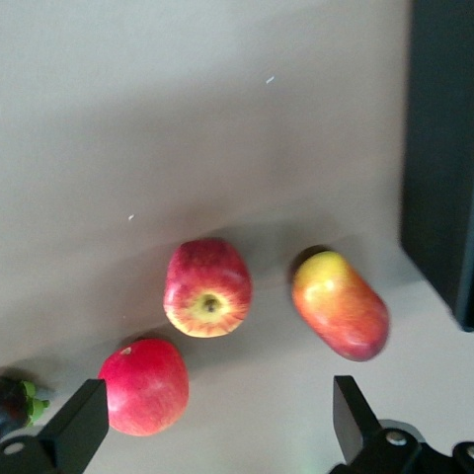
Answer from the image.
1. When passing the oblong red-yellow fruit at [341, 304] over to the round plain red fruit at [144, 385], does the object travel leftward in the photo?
Yes
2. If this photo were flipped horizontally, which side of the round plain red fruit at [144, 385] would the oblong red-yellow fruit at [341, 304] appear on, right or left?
Left
